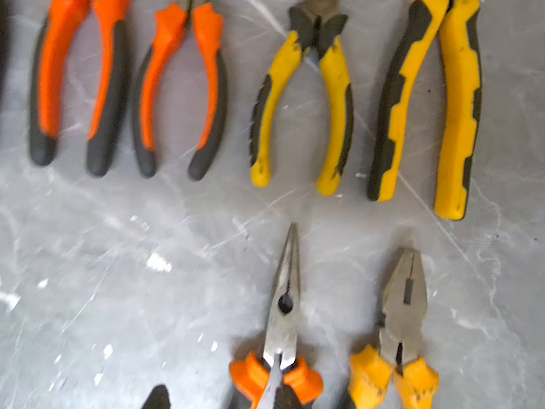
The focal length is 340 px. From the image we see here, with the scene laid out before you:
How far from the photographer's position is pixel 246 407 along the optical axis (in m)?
0.18

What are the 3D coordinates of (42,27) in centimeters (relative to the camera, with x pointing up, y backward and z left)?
(9.5, -17.6, 13.3)

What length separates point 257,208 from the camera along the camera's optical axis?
0.21 metres

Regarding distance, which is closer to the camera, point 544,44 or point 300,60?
point 300,60

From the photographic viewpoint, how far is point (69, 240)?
0.621 feet

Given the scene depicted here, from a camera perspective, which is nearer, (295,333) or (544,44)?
(295,333)

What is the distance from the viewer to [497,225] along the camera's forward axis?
0.23 meters

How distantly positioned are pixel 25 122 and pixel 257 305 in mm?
178

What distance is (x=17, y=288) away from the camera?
183mm

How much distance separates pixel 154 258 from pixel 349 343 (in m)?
0.13

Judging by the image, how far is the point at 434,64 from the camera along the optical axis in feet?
0.74

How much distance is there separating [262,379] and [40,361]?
0.14 m

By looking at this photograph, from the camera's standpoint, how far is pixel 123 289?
0.19 meters

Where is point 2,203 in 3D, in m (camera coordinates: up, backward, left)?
(0.001, -0.183, 0.167)

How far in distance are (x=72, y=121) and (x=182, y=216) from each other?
88 mm

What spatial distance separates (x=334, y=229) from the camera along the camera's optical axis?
0.706 ft

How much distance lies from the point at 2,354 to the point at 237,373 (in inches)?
5.76

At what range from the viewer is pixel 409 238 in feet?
0.73

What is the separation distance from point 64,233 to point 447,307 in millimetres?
238

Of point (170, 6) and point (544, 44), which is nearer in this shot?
point (170, 6)

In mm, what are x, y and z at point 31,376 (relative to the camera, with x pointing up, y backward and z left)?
(-100, -183, 149)
